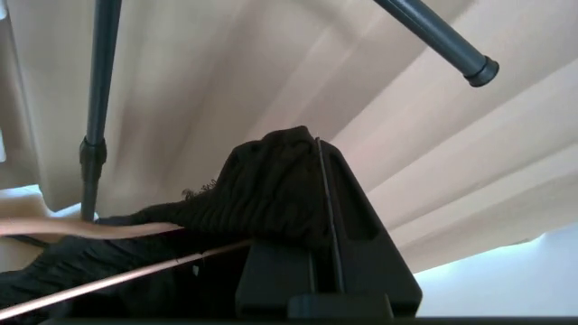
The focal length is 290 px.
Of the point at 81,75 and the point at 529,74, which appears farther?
the point at 81,75

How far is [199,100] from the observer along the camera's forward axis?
61.6 cm

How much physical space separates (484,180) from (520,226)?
22.9 centimetres

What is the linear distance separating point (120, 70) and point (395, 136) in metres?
0.55

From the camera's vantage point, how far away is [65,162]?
83.8 cm

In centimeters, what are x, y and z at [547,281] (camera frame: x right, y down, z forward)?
(64.1, 29.2, 70.8)

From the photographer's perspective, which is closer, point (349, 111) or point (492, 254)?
point (349, 111)

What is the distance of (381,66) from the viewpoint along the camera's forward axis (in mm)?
484

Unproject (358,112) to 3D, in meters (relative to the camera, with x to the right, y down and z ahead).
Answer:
(0.138, -0.094, 0.557)

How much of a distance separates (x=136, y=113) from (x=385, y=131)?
1.719ft

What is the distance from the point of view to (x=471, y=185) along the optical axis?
690 millimetres

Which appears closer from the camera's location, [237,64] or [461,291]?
[237,64]

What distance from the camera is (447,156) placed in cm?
62.8

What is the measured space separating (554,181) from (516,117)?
0.26m

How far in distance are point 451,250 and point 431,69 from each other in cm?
67.4

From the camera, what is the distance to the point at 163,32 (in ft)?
1.58

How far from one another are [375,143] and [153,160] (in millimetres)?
556

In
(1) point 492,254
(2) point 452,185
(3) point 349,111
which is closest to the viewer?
(3) point 349,111

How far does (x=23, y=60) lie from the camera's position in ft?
1.74

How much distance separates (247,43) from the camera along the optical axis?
0.50m

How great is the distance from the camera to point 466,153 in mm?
616

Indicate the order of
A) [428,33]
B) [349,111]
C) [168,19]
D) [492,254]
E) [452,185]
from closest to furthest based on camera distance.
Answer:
[428,33] < [168,19] < [349,111] < [452,185] < [492,254]

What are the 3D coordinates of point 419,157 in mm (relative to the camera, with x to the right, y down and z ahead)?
(290, -9, 635)
